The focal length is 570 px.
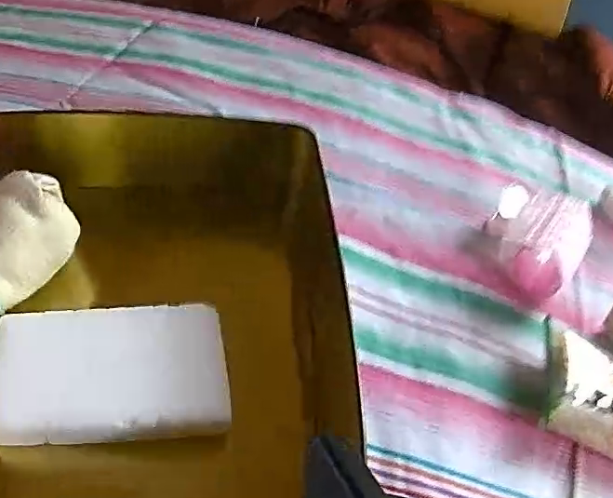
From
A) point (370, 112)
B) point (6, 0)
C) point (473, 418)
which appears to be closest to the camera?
point (473, 418)

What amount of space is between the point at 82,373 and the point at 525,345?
22.4 cm

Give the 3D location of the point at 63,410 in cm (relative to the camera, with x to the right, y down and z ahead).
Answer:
(-9.0, 6.2, 19.6)

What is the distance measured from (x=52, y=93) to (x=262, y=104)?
14.6 cm

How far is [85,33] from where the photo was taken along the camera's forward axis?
0.416 metres

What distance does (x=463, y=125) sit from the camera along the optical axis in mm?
414

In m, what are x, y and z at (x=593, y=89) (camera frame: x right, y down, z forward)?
(0.370, -0.192, 0.629)

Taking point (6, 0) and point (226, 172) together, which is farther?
point (6, 0)

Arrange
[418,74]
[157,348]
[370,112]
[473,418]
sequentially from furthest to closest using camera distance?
[418,74] → [370,112] → [473,418] → [157,348]

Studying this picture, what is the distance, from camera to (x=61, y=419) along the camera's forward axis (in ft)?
0.636

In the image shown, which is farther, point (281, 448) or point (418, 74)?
point (418, 74)

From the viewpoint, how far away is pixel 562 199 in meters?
0.332

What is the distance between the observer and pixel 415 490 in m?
0.228

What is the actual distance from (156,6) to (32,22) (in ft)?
0.908

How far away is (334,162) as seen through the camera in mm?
352

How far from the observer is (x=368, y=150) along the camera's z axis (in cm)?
36.7

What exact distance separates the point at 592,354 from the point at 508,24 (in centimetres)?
65.8

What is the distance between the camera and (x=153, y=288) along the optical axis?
26.6 cm

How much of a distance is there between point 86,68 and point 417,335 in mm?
294

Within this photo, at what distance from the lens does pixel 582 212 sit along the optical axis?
0.325 meters

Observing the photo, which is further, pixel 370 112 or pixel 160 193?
pixel 370 112

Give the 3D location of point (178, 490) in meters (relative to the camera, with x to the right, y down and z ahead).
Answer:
(-0.047, 0.095, 0.207)

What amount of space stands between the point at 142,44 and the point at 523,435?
0.372 metres
